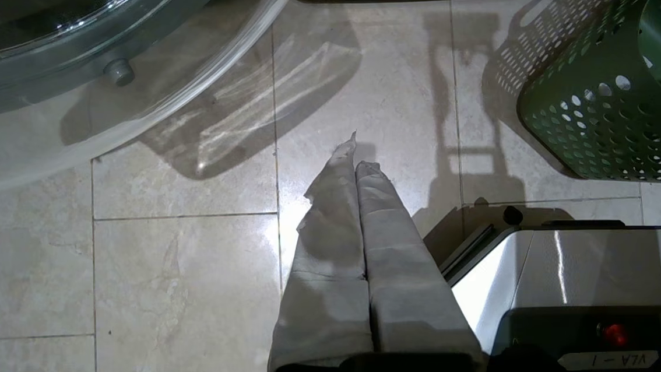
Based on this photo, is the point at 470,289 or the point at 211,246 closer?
the point at 470,289

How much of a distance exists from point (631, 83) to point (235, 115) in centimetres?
57.8

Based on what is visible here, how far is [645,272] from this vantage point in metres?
0.45

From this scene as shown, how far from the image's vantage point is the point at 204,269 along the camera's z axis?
2.238ft

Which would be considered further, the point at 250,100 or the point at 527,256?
the point at 250,100

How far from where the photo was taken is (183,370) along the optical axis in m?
0.67

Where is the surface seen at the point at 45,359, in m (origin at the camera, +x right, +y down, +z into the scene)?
(-0.516, 0.314, 0.666)

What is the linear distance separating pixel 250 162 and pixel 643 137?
1.895 ft

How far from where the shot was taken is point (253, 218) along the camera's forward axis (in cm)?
69.0

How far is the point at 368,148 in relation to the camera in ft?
2.31

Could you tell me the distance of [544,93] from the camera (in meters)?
0.61

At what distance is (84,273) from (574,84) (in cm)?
84.7

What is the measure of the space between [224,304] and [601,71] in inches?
26.21

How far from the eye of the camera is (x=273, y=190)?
2.276 ft

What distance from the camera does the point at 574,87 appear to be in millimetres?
530

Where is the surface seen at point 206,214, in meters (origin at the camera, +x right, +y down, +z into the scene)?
(-0.227, 0.052, 0.687)

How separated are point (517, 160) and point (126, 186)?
72.0 cm

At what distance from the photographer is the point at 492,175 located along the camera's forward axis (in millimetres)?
708

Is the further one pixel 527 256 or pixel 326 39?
pixel 326 39

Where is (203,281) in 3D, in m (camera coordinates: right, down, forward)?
(-0.232, 0.172, 0.681)

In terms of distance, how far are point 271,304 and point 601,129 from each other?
583 mm
